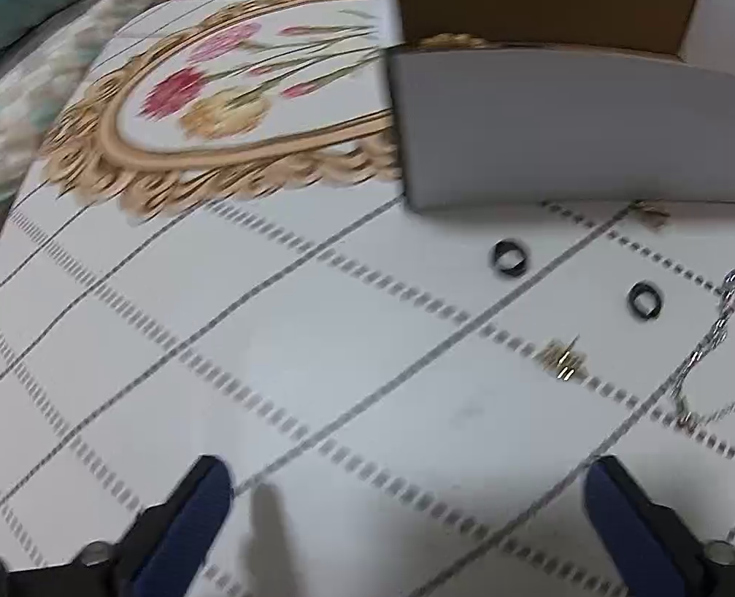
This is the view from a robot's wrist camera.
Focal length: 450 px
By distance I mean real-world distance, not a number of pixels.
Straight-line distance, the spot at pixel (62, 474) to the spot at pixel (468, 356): 6.5 in.
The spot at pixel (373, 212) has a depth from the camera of 6.6 in.
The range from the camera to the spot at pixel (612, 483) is 3.4 in.
